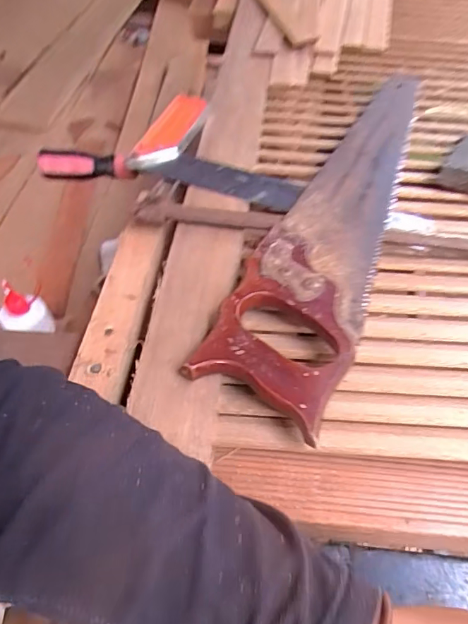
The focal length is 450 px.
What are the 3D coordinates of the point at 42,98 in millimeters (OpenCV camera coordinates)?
(-523, -587, 1458)

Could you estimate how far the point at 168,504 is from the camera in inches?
8.12

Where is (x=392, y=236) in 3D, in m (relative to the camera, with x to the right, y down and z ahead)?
(0.142, -0.063, 0.394)

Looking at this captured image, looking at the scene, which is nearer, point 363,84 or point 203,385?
point 203,385

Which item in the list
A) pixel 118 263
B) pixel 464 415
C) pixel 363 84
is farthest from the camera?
pixel 363 84

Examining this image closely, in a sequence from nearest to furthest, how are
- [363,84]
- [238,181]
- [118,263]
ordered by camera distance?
[118,263], [238,181], [363,84]

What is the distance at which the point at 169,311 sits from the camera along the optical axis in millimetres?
371

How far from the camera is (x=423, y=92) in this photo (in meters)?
0.577

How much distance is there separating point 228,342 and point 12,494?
15.8 centimetres

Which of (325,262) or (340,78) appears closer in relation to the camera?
(325,262)

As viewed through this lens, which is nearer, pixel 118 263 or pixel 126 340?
pixel 126 340

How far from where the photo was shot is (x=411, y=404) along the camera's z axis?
0.316m

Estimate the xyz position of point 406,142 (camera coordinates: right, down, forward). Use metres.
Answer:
(0.192, -0.180, 0.499)

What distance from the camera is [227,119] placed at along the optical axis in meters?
0.535

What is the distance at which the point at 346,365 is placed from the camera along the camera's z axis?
303mm

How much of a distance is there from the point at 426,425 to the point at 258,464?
4.92 inches

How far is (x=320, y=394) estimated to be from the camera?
0.959ft

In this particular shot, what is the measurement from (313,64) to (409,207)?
28.1 centimetres

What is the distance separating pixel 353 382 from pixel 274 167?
0.909 ft

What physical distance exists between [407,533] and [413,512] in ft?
0.047

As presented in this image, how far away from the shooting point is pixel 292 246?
37.4 centimetres

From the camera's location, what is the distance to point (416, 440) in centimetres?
29.5

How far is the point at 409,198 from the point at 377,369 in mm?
211
